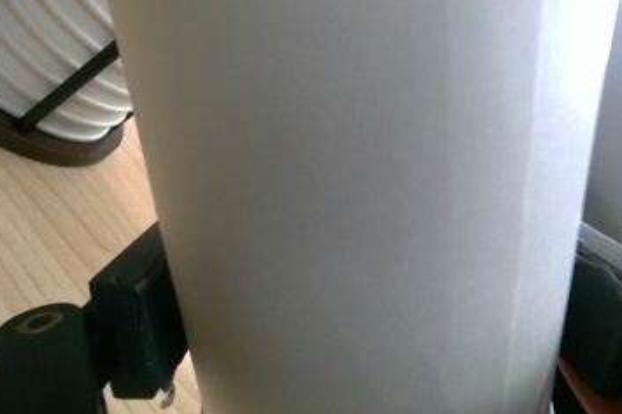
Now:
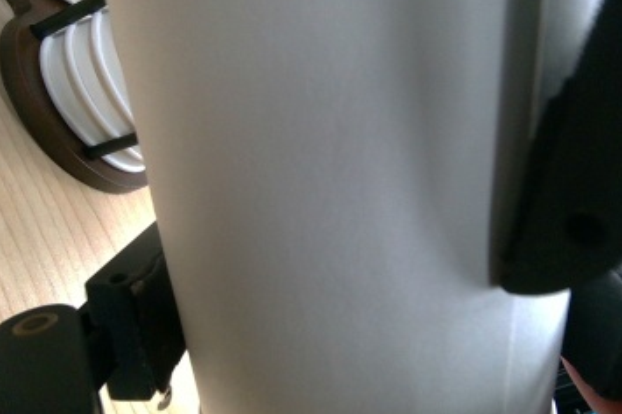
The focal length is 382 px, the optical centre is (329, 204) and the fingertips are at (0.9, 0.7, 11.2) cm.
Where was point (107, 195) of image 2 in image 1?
[63, 169]
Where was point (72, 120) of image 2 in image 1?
out of view
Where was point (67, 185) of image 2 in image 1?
[7, 161]
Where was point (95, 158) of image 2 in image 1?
[31, 130]
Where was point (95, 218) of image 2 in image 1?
[51, 193]
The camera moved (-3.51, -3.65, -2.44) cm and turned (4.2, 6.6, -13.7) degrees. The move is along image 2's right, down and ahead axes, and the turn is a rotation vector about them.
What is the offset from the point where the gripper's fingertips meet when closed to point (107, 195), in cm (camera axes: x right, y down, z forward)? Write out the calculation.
In image 1: (63, 169)
Lens distortion: small
Corrected for the turn = (63, 169) rotated by (-4.2, -6.6, 13.7) degrees = (10, 123)
Disparity in x = 10 - 107 = -97 px
Pixels from centre = 10 - 329 = -319 px
Depth = (focal length · move right - pixels from centre · move ahead) / disparity = (382 · (-3.51) - (-319) · (-2.44)) / (-97) = (-1340.82 - 778.36) / (-97) = -2119.18 / (-97) = 21.8 cm
Right of the camera = (x - centre x) · depth / focal length = (107 - 329) · 21.8 / 382 = -12.7 cm
Down from the camera = (y - centre y) · depth / focal length = (195 - 204) · 21.8 / 382 = -0.5 cm
Offset = (right, down, depth) - fingertips = (-12.7, -0.5, 21.8) - (0.9, 0.7, 11.2) = (-13.6, -1.2, 10.6) cm
Between the fingers? no
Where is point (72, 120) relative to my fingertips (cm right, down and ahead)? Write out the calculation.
In image 1: out of view, so can't triangulate
Estimated depth ≈ 18.6 cm
Right of the camera ≈ -12.7 cm
Down from the camera ≈ -4.2 cm
Offset = (right, down, depth) - fingertips = (-12.7, -4.2, 18.6) - (0.9, 0.7, 11.2) = (-13.6, -4.9, 7.4) cm
Between the fingers? no
